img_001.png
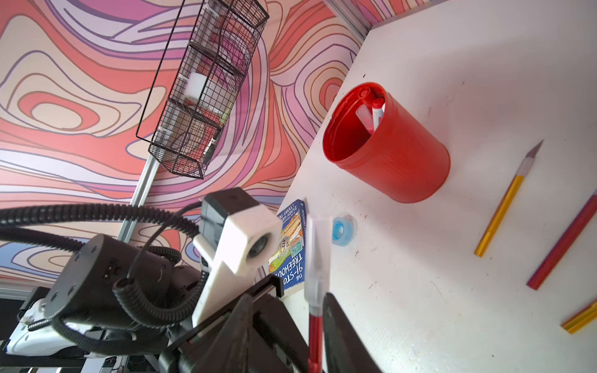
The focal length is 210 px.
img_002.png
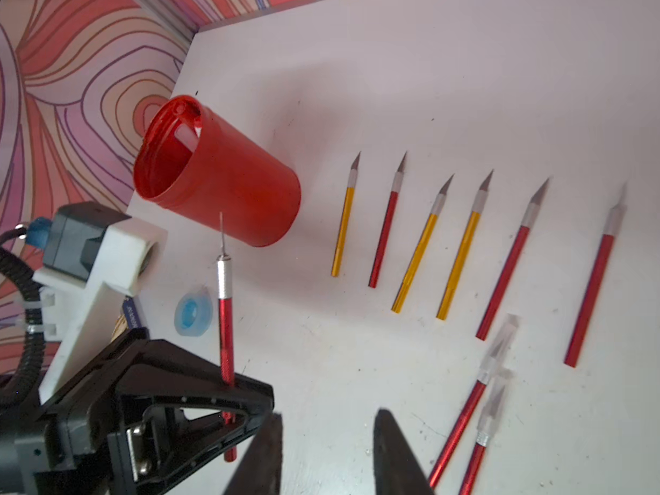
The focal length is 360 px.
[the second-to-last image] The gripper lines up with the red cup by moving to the right.
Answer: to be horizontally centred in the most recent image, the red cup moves right.
